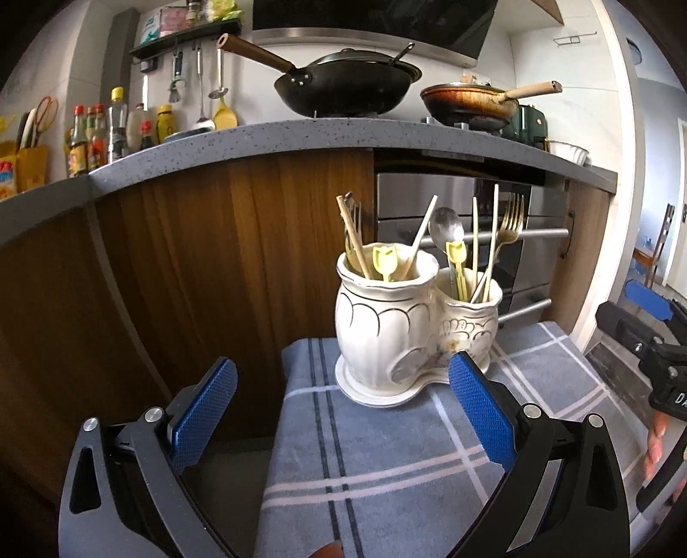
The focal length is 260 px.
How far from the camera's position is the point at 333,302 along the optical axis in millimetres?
467

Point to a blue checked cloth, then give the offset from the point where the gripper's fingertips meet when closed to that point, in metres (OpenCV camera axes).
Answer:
(387, 463), offset (0.040, 0.131, 0.070)

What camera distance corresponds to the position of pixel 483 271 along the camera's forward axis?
0.529 meters

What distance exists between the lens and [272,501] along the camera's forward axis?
16.5 centimetres

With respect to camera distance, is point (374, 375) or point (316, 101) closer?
point (374, 375)

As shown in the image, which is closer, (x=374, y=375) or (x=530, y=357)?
(x=374, y=375)

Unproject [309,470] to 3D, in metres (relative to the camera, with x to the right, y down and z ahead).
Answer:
(-0.031, 0.170, 0.197)

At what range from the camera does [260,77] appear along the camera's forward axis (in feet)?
2.188

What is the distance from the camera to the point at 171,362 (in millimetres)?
434

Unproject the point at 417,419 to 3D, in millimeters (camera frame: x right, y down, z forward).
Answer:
(77, 141, 243)

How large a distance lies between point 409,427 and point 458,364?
0.175m

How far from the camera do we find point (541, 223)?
526 millimetres

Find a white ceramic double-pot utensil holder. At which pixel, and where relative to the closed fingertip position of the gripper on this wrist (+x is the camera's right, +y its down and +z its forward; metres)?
[398, 330], offset (0.043, 0.001, 0.070)

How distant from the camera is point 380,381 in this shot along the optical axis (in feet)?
0.763

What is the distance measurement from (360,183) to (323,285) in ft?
0.583

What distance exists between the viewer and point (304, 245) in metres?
0.406

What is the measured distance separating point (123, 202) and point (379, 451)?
47.6cm

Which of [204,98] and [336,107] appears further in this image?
[204,98]

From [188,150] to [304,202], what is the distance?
187 millimetres
